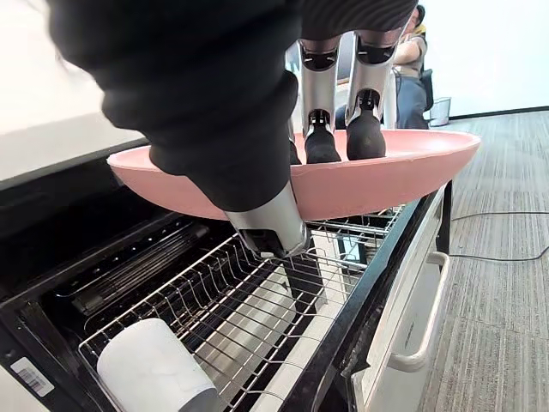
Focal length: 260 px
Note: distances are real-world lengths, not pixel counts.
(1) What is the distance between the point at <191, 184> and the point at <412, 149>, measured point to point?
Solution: roughly 15.5 cm
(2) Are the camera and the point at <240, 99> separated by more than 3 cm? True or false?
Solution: true
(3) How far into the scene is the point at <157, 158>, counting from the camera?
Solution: roughly 6.2 cm
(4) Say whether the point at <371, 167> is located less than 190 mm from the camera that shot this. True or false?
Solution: true
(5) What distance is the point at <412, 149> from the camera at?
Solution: roughly 17.7 cm
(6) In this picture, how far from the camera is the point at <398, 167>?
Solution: roughly 8.2 cm
